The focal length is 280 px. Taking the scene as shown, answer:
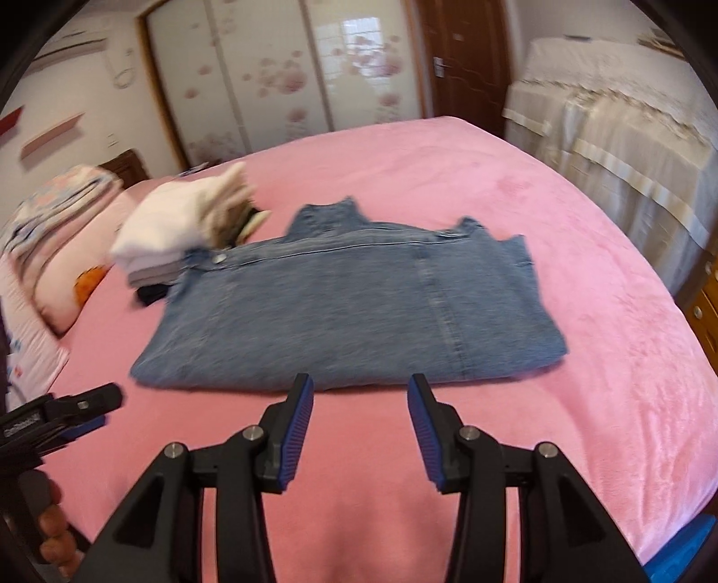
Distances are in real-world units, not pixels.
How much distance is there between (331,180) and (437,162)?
0.298m

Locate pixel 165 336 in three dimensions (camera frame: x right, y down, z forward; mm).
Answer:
(-310, 45, 357)

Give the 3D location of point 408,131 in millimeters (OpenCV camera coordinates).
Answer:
(209, -762, 996)

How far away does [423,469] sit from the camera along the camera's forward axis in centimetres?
19.4

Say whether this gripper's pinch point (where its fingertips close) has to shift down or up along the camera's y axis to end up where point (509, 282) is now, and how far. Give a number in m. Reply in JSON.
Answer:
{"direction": "up", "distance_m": 0.068}

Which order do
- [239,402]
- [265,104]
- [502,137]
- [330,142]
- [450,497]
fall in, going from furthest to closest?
[502,137], [265,104], [330,142], [239,402], [450,497]

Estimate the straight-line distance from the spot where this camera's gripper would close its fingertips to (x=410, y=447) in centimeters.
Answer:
12.3

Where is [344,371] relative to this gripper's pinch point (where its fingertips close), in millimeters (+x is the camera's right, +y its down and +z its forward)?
(-16, 26, 138)

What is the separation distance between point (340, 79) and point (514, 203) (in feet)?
5.970

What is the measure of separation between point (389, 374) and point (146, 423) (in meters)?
0.330

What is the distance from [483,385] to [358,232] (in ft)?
1.004

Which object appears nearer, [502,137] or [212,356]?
[212,356]

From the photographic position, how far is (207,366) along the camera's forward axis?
0.302 metres

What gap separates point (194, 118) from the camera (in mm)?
1567

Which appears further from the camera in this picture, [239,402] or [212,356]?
[212,356]

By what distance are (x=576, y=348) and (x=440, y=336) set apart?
165 mm

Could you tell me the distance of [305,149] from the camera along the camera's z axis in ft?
3.451

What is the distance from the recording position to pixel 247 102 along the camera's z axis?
5.072ft

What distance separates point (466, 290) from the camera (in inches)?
12.58

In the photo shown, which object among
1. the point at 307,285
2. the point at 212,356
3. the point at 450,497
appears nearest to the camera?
the point at 450,497

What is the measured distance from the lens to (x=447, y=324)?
0.291 metres

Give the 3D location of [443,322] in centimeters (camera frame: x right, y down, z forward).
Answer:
(9.2, 1.6, 29.5)

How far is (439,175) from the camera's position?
0.587 m

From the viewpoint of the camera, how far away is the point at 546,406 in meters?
0.208

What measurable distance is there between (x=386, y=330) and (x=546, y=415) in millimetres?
195

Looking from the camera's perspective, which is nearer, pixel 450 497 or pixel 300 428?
pixel 300 428

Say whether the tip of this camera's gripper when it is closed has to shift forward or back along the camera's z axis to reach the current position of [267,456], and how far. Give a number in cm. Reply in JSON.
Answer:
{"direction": "back", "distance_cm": 6.0}
